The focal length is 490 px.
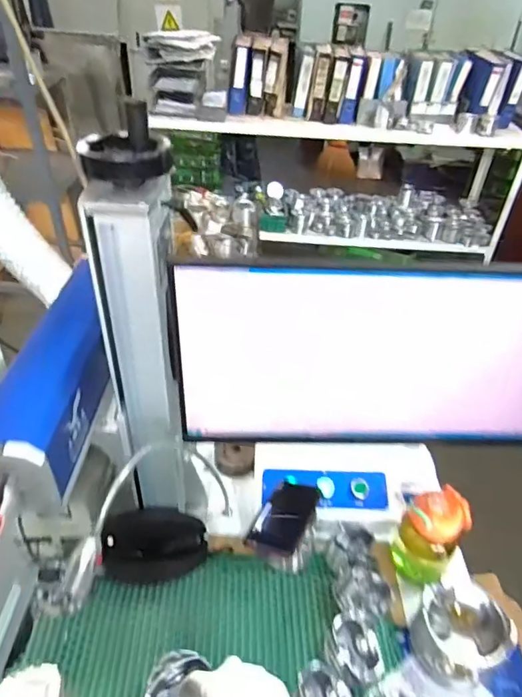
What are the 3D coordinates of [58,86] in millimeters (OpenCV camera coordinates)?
(-825, -1070, 2012)

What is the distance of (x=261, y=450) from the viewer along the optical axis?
90.7 cm

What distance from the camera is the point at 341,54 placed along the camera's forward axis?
96.75 inches

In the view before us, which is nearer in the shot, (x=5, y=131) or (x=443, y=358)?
(x=443, y=358)

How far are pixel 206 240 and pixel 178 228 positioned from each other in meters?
0.129

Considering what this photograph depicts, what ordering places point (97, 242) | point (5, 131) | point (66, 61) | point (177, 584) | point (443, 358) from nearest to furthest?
point (97, 242)
point (443, 358)
point (177, 584)
point (5, 131)
point (66, 61)

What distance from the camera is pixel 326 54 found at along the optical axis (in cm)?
246.4

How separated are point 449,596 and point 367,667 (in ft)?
0.508

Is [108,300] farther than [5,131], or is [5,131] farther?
[5,131]

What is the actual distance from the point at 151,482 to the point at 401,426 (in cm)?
38.1

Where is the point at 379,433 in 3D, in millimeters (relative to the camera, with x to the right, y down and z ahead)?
(172, 123, 714)

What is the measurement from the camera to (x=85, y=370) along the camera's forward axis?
61.5cm

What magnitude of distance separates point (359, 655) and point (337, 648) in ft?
0.096

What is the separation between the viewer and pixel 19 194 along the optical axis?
2263 mm

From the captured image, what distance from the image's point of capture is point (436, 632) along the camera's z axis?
67.5 cm

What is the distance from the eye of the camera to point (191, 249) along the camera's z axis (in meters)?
2.142

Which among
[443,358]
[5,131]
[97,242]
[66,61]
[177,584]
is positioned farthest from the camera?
[66,61]

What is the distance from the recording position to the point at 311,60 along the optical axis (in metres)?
2.551

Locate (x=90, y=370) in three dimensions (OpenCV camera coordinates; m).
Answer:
(-0.216, 0.027, 0.625)

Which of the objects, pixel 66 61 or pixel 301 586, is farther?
pixel 66 61

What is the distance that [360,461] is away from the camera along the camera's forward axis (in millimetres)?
906

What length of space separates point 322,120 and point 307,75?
231 mm

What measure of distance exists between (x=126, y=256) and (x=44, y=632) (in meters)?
0.532
